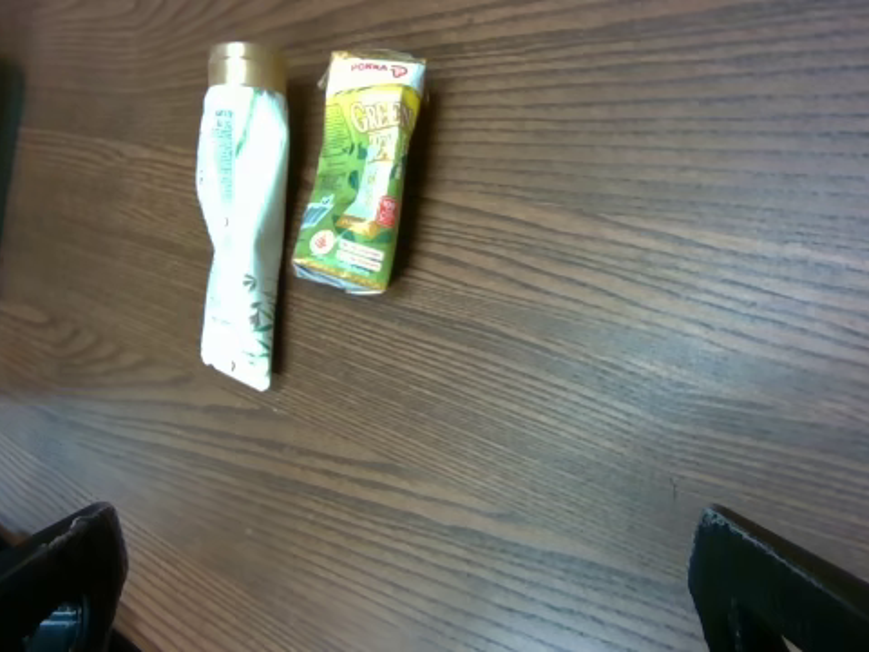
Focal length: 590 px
the packet at (346, 238) left-right relation to gripper: Left.
the packet at (346, 238) distance along gripper axis: 0.241 m.
the cream tube at (241, 153) horizontal side vs hand: Left.
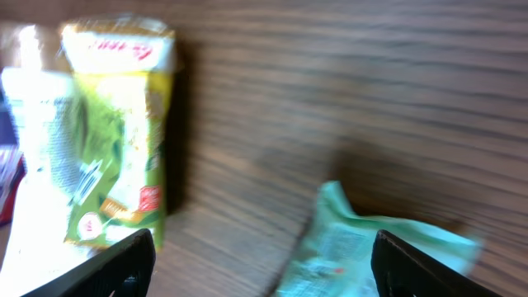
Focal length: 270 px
the packet at (118, 48) left-right relation to gripper: Left.
the packet at (118, 48) distance along gripper axis: 0.066 m.
the mint pouch at (328, 271) horizontal side vs hand: Right.
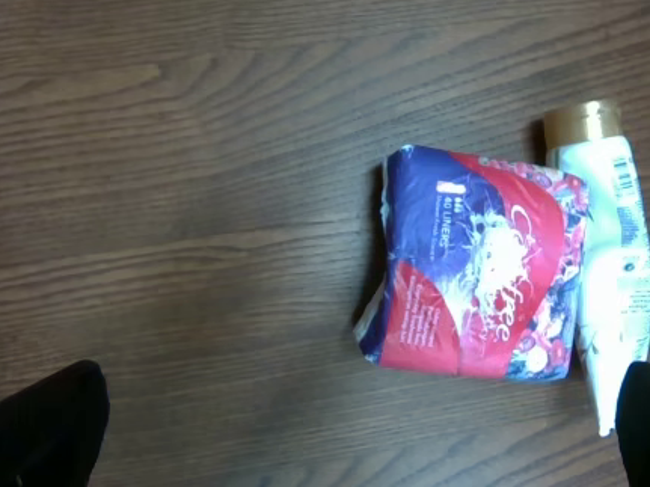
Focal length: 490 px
the cream tube at (587, 145) left-right relation to gripper: Right.
the cream tube at (587, 145) distance along gripper axis: 0.230 m.
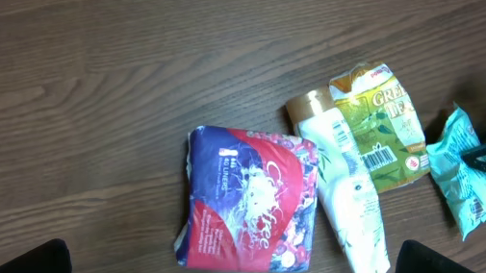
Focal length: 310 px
the cream tube at (346, 190) left-right relation to gripper: Right.
the cream tube at (346, 190) distance along gripper axis: 0.192 m.
